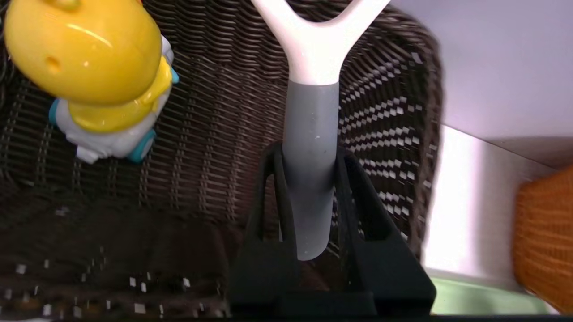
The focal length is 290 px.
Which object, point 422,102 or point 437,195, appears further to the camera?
point 437,195

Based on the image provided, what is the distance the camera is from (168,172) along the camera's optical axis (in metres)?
0.220

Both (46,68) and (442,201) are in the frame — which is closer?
(46,68)

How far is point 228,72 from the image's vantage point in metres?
0.247

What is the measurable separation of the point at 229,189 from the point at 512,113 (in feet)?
0.937

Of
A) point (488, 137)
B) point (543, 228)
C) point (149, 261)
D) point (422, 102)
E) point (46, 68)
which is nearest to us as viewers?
point (46, 68)

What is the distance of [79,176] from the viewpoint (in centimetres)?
20.0

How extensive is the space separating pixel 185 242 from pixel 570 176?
0.379 metres

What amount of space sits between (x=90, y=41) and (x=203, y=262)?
0.118 metres

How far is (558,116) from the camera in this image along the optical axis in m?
0.272

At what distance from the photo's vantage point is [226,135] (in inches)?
9.45

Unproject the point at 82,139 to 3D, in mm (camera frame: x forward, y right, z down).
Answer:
(169, -120, -14)

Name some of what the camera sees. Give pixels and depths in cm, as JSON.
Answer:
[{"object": "yellow duck toy", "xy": [96, 67], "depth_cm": 10.9}]

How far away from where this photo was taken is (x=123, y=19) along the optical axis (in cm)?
11.0

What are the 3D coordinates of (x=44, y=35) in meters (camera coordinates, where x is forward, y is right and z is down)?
(0.099, -0.084, -0.044)

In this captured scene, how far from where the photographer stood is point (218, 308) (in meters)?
0.134

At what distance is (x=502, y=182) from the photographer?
0.360 meters

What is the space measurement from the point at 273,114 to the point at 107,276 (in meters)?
0.172
